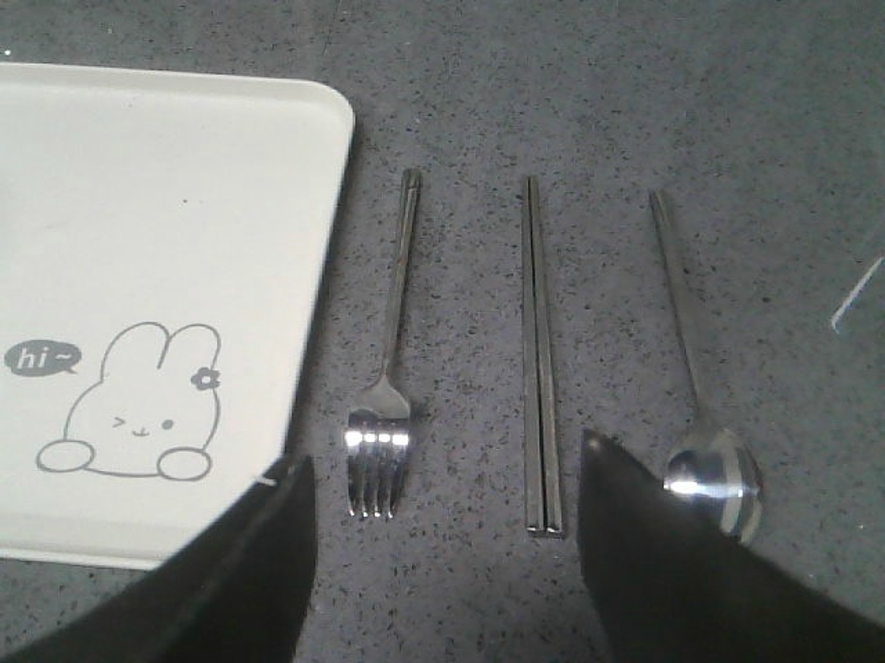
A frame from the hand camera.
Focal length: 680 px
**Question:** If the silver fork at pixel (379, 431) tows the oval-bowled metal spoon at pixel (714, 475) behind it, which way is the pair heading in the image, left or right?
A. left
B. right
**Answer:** A.

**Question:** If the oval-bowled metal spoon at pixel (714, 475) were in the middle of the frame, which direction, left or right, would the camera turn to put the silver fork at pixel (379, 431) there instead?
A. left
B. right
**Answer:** A.

